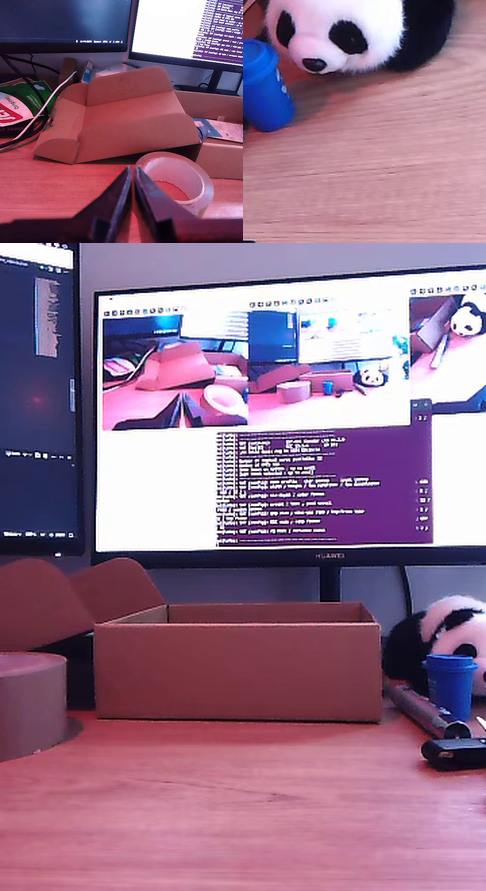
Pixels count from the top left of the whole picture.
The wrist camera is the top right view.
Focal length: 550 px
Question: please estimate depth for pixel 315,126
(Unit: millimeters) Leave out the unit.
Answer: 303

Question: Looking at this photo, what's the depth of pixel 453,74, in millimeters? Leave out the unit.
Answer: 304

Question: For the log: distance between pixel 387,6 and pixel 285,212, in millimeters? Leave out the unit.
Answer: 123

